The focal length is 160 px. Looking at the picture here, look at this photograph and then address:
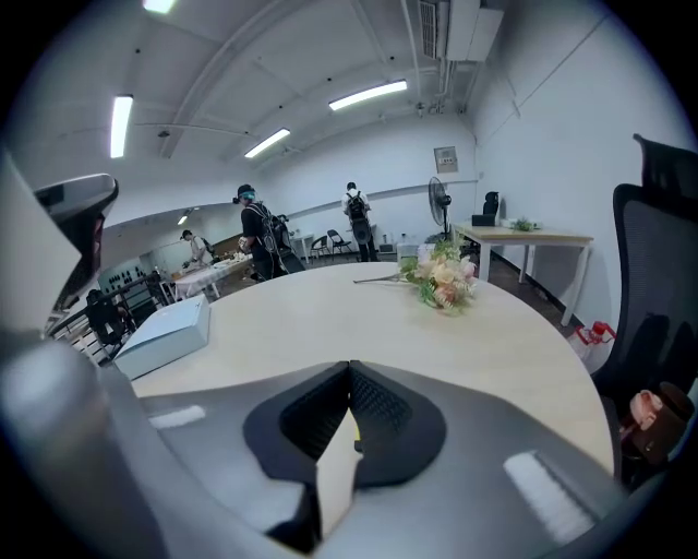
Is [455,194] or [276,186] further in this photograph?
[276,186]

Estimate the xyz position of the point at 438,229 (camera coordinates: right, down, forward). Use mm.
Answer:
(2186, -1182, 3610)

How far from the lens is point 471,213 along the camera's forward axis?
10.254ft

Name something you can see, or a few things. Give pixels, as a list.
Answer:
- knife [350, 435]

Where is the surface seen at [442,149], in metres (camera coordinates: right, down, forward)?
(2.052, -2.846, 2.766)

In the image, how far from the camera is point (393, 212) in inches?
151.20

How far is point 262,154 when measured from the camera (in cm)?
354.6

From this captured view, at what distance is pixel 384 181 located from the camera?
3569 millimetres

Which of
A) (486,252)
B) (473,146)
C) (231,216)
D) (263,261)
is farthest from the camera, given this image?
(231,216)

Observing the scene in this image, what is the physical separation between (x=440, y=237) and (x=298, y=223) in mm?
4085

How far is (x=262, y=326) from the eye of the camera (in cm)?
34.1

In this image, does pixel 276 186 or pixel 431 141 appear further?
pixel 276 186

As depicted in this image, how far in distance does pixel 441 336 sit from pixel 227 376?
1.120ft

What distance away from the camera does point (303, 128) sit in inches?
115.04

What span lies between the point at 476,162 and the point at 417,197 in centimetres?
159.4

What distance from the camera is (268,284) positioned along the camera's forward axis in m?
0.663

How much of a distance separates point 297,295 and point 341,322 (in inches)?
9.02

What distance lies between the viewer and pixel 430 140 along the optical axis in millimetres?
2767
